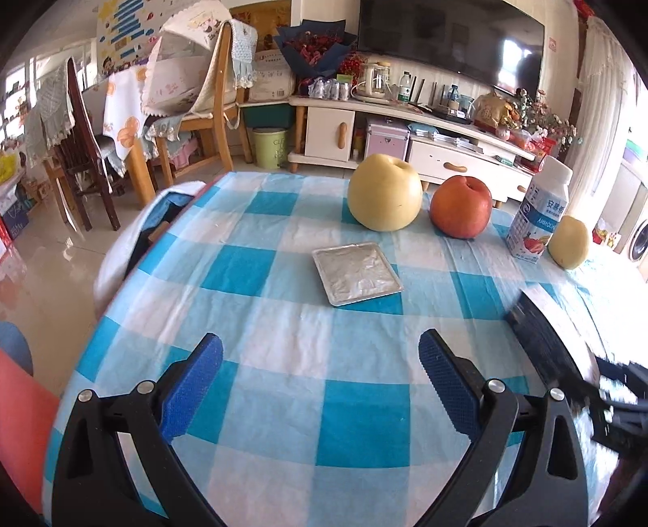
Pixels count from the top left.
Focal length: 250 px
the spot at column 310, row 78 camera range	1026 mm
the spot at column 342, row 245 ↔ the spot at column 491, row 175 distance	1399 mm
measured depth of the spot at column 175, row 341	151 mm
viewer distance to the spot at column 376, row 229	245 mm
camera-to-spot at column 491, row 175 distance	1108 mm
